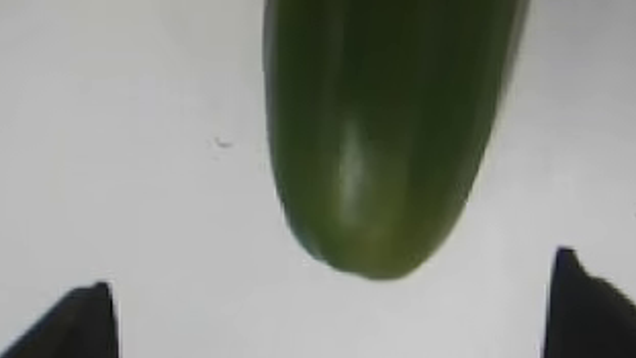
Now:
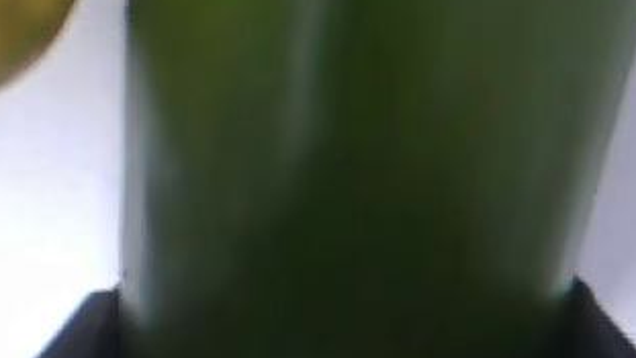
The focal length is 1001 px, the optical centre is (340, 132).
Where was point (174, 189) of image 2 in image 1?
out of view
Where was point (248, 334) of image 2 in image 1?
[333, 0]
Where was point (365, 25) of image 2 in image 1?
out of view
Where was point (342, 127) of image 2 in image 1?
out of view
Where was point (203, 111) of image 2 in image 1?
out of view
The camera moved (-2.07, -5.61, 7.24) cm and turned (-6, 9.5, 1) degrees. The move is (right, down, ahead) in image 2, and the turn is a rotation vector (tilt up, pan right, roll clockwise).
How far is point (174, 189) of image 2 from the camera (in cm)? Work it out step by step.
Same point in image 1: out of view, so can't triangulate
Estimated depth ≈ 8.8 cm
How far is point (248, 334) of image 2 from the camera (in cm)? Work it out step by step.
Same point in image 1: (333, 0)
Lens distortion: small
With the camera's turn undone = (333, 0) rotated by (6, -9.5, -1) degrees = (160, -110)
Disparity in y = -110 - 334 = -444 px
Pixels from centre = -110 - 132 = -242 px
Depth = (focal length · move down - pixels from centre · move ahead) / disparity = (1001 · (-5.61) - (-242) · 7.24) / (-444) = (-5615.61 - (-1752.08)) / (-444) = -3863.53 / (-444) = 8.7 cm
